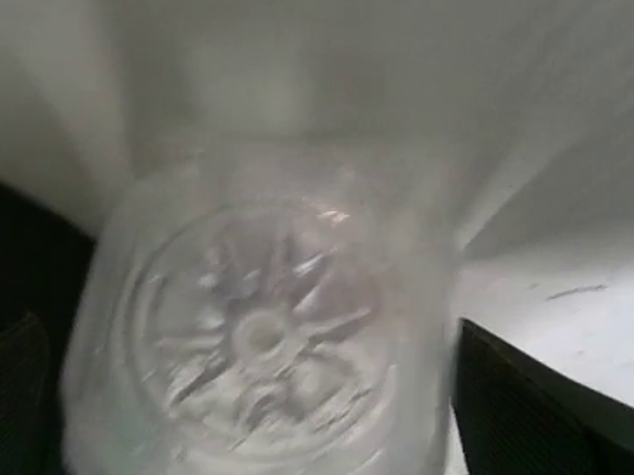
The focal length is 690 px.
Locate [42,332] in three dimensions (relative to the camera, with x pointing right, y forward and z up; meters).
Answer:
(-0.058, 0.141, -0.020)

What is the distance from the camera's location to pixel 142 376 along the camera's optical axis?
0.406 feet

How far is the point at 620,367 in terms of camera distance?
215 mm

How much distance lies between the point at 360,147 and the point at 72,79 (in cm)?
4.9

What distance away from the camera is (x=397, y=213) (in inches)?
5.29

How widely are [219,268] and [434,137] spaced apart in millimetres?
45

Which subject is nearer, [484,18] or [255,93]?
[484,18]

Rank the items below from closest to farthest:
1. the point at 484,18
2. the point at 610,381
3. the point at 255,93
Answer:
the point at 484,18
the point at 255,93
the point at 610,381

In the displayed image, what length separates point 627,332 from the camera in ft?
0.604

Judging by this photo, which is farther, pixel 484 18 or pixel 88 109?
pixel 88 109

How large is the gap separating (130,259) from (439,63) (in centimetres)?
6.9

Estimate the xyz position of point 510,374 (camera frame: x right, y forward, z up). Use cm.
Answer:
(3.1, 11.0, -2.2)

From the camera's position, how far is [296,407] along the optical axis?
123 millimetres

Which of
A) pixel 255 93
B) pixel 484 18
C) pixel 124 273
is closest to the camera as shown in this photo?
pixel 484 18

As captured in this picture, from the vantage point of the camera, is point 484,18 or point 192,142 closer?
point 484,18

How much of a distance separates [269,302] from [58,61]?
55 millimetres

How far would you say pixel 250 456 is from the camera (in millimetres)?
123

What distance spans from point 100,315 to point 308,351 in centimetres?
4.1

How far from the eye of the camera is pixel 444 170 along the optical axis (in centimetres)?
12.1

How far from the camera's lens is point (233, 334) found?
0.407 feet

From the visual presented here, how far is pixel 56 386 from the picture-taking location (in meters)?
0.163

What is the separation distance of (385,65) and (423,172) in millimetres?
30

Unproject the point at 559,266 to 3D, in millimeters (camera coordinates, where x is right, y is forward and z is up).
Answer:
(52, 151, -6)
